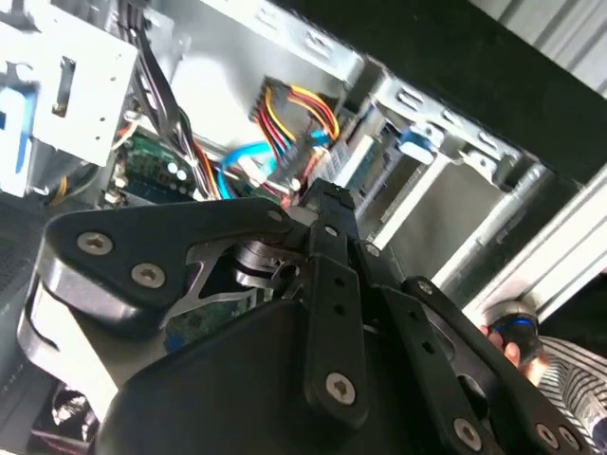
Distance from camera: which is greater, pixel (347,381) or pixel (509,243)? pixel (509,243)
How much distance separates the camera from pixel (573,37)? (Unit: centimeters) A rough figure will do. That's 31 cm.
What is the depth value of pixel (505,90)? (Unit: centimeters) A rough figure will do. The camera is 16 cm from pixel (505,90).
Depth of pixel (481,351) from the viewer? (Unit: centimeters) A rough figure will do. Roughly 10 cm.
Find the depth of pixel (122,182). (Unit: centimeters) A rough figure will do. Roughly 32 cm.
